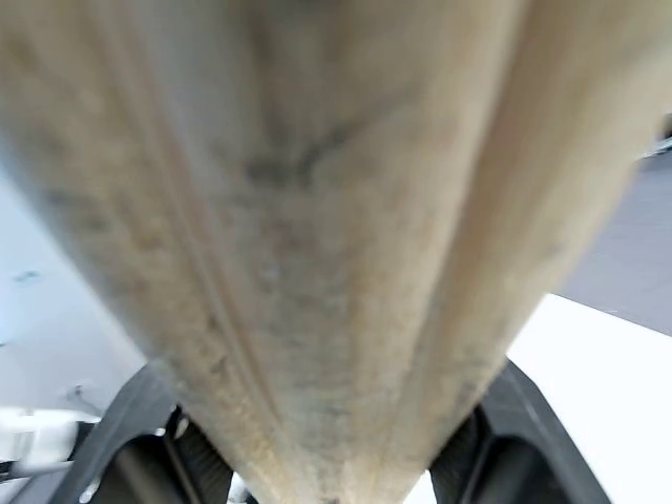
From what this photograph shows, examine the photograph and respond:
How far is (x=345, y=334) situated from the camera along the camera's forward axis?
5.0 centimetres

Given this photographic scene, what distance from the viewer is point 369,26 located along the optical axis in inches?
1.35

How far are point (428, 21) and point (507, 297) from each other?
38 mm

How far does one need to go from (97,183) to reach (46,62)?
16 millimetres

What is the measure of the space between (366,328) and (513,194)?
0.091ft

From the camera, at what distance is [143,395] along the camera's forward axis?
0.061 m

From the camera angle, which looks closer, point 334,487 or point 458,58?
point 458,58

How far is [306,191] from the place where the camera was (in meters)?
0.040

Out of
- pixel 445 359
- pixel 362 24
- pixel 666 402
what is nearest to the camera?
pixel 362 24

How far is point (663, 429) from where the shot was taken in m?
0.313

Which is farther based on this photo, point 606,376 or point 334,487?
point 606,376

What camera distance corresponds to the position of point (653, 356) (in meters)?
0.394

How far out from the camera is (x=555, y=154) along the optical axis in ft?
0.133

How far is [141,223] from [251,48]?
27 millimetres

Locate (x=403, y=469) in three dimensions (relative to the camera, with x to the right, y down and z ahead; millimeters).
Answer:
(15, 43, 69)

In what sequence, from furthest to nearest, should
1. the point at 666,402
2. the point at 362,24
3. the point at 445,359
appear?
the point at 666,402
the point at 445,359
the point at 362,24

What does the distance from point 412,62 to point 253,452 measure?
72 mm

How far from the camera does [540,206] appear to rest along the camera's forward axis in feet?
0.142

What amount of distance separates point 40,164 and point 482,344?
0.238ft

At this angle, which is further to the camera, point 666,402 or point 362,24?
point 666,402

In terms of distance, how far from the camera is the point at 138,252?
0.046 m

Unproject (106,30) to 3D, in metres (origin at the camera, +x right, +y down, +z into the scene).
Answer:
(-0.027, -0.029, 0.038)

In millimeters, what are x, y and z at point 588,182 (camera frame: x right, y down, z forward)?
(34, -12, 43)
